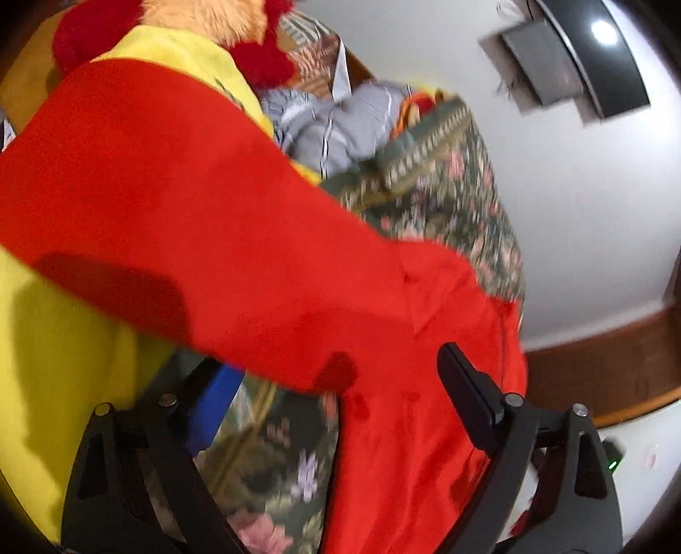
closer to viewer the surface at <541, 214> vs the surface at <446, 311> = surface at <446, 311>
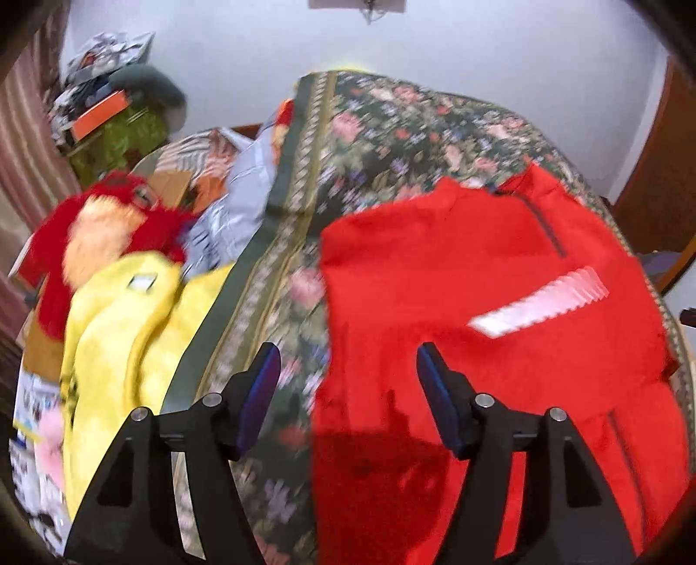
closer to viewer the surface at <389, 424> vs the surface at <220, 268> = surface at <389, 424>
